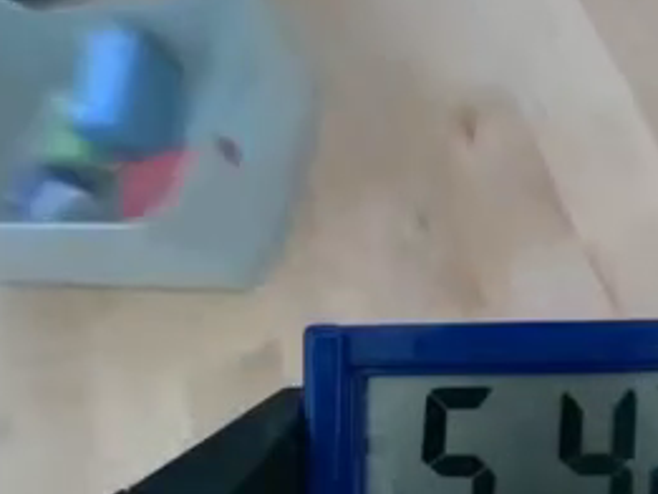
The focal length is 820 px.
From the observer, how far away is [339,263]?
391 millimetres

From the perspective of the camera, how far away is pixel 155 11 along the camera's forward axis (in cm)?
44.0

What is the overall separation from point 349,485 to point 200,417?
0.304 metres

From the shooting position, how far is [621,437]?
0.288 feet

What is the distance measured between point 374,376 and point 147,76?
0.363 meters

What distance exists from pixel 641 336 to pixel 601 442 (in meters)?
0.013

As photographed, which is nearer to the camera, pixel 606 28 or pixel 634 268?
pixel 634 268

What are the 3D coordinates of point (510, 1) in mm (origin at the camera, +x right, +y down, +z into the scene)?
(94, -128, 419)

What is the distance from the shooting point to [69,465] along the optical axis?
406 millimetres

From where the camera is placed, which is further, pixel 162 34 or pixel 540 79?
pixel 162 34

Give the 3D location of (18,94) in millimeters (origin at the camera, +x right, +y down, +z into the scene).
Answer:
(-166, -83, 486)

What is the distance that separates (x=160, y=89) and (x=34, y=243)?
102 mm

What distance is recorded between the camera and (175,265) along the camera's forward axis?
38.1cm

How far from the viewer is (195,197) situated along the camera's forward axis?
1.107ft

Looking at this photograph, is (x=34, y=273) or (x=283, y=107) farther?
(x=34, y=273)

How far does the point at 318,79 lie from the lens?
441 mm

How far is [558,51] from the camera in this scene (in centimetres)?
39.1
